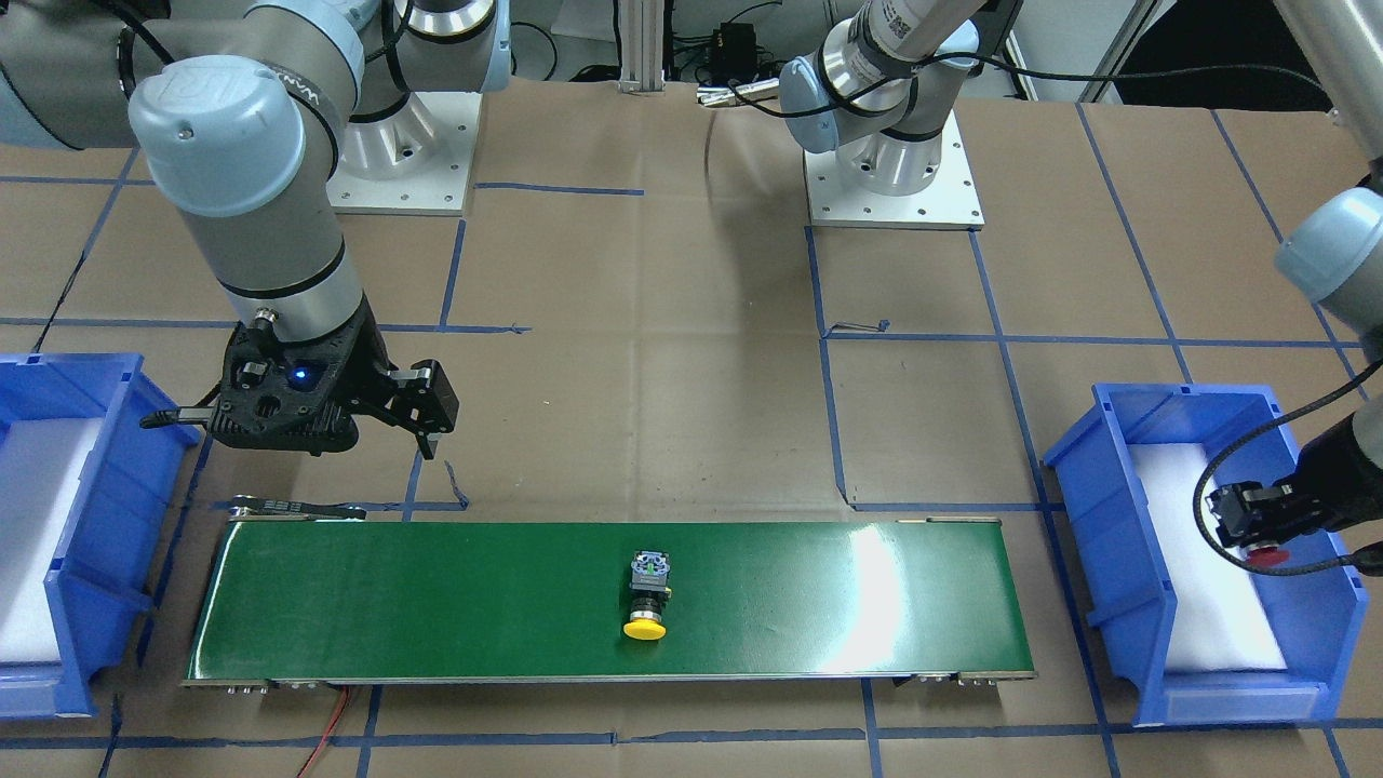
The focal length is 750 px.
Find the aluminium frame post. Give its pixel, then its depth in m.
(641, 22), 1.089 m
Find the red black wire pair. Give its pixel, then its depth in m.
(346, 694), 0.736 m
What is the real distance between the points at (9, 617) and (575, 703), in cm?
55.4
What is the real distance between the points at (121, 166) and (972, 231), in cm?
122.2
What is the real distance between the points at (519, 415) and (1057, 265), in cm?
77.1
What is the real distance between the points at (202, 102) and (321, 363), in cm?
16.4
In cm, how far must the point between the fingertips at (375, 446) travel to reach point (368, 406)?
8.6
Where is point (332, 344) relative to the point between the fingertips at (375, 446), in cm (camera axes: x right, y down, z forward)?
3.2, -7.6, -14.1
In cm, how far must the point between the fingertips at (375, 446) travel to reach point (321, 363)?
16.8
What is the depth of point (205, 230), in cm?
40.0
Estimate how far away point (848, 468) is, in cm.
89.7
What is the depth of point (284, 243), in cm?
41.8
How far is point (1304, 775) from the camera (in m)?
0.748
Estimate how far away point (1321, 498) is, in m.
0.596
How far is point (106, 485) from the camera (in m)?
0.730
